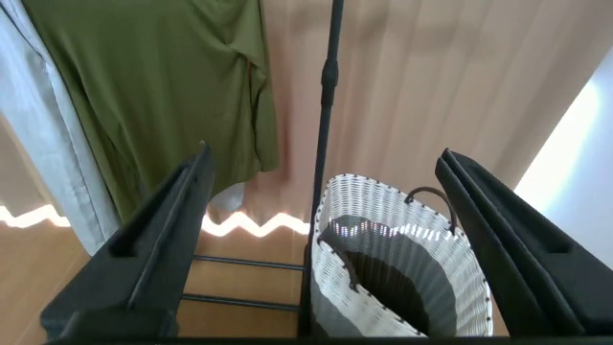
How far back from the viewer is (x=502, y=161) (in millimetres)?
1050

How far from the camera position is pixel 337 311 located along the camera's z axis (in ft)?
2.279

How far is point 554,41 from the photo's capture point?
2.584 ft

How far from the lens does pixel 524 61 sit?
0.834 metres

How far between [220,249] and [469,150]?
36.79 inches

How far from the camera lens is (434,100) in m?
0.928

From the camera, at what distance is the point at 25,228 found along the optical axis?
108.0cm

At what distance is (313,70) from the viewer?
88.5 cm

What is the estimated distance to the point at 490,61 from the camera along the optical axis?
2.774 ft

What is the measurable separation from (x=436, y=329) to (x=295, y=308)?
42.4cm

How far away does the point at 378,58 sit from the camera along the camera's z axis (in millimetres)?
861

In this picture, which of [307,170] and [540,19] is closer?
[540,19]

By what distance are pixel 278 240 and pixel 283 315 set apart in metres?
0.277

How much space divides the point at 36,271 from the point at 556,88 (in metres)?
1.670

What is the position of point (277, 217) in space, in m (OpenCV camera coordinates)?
(-0.105, 0.176, 1.238)

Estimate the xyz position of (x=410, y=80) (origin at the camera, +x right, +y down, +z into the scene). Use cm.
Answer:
(31.0, -26.9, 89.4)

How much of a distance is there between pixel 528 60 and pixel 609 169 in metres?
0.339

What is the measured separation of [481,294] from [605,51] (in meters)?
0.710

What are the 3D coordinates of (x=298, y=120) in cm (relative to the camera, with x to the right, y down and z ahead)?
(-1.7, -16.8, 99.3)
